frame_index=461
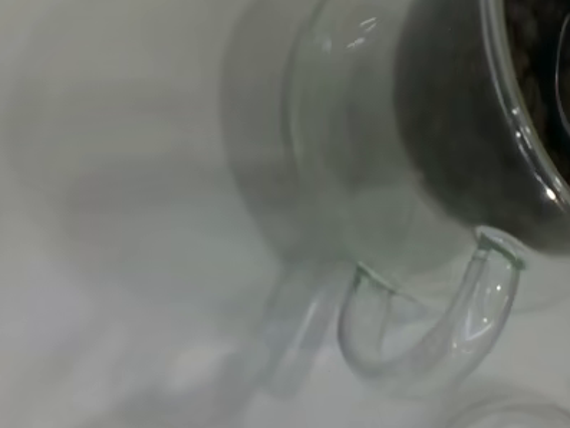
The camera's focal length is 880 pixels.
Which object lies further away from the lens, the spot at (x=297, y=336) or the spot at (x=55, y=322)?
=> The spot at (x=297, y=336).
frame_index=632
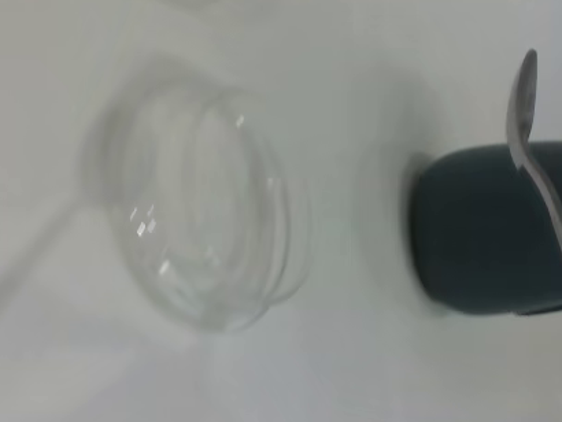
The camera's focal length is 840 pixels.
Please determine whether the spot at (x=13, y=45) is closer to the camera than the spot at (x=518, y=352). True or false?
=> True.
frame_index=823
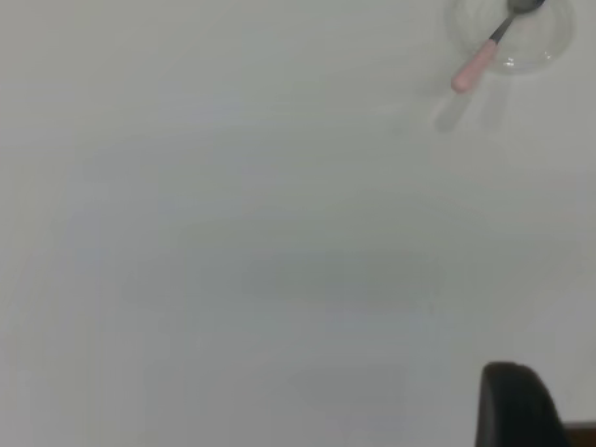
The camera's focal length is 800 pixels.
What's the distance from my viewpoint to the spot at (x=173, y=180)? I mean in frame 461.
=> About 211 mm.
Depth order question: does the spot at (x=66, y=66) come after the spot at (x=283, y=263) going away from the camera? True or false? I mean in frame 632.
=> False.
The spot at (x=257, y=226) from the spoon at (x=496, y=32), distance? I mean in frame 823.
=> About 224 mm.
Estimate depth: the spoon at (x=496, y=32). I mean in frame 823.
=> About 568 mm.
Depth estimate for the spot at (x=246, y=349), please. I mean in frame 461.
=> About 211 mm.
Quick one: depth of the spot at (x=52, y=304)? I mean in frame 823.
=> About 498 mm.
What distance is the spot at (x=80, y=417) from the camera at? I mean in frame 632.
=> About 234 mm.
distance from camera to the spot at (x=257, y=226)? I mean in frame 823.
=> About 513 mm.
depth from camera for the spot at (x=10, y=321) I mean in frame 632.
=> About 220 mm.
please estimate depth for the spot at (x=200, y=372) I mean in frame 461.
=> About 202 mm.
